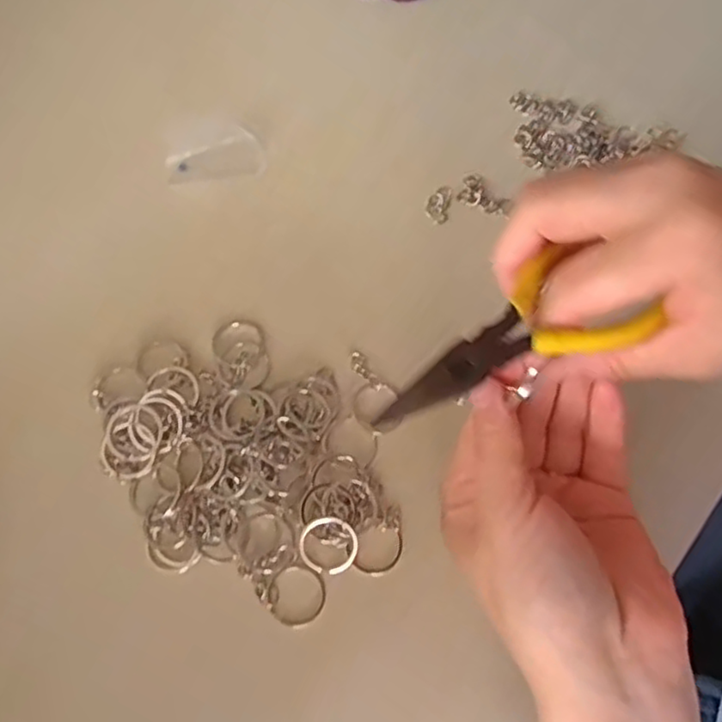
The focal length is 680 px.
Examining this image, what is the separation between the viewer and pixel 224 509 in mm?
295

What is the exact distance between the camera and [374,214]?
1.140 ft

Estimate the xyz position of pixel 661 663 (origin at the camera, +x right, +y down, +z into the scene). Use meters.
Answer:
(0.097, 0.098, 0.221)

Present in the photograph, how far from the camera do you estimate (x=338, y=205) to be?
34.7 cm

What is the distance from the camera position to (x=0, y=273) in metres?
0.394

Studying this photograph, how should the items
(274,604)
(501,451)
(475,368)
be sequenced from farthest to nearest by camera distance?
(274,604), (501,451), (475,368)

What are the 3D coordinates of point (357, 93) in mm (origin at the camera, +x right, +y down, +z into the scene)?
(-2, -147, 376)

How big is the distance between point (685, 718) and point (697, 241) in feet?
0.503

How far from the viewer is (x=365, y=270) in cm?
33.8

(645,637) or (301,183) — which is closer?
(645,637)

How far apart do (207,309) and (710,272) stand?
0.725ft

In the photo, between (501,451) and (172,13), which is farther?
(172,13)

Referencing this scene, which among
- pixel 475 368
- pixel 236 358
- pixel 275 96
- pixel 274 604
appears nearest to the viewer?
pixel 475 368

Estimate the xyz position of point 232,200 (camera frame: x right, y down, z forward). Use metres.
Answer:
(-0.066, -0.082, 0.350)

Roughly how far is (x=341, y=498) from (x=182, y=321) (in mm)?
117

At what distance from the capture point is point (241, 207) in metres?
0.348

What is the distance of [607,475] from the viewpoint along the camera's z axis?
266 millimetres

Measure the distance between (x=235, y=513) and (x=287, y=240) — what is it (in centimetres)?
13.5

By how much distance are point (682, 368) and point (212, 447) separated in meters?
0.190

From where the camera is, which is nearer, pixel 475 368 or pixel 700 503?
pixel 475 368

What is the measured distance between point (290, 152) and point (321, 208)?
3.7cm

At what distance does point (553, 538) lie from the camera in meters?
0.227

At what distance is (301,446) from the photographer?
30.4 cm
